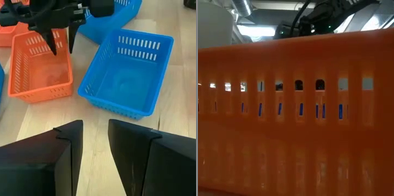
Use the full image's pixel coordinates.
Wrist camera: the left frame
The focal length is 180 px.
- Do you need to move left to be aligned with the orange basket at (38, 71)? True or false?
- true
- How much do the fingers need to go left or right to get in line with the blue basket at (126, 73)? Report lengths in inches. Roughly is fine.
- 3 in to the right
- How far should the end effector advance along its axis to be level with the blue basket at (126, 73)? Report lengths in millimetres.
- 253 mm
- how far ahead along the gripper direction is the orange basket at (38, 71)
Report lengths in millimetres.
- 297 mm
